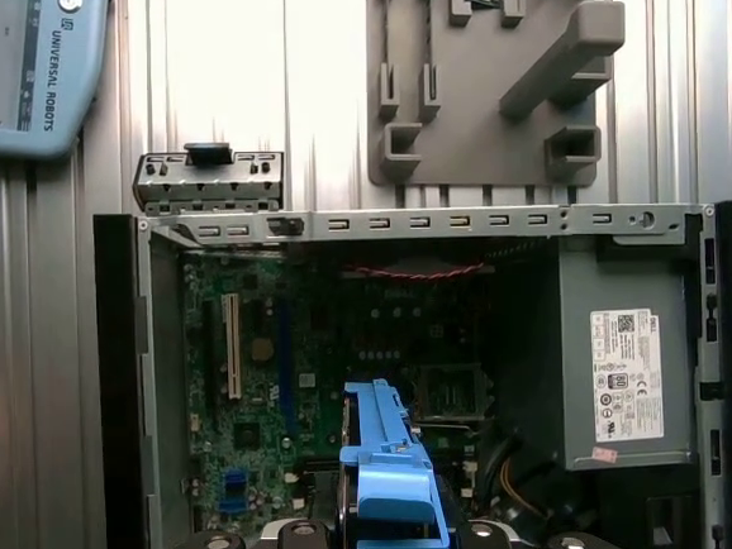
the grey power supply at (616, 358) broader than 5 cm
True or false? True.
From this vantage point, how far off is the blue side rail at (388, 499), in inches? I'd say 4.4 in.
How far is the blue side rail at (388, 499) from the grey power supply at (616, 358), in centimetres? I get 23.6 cm.
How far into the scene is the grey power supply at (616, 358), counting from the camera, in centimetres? 29.5 cm or so.
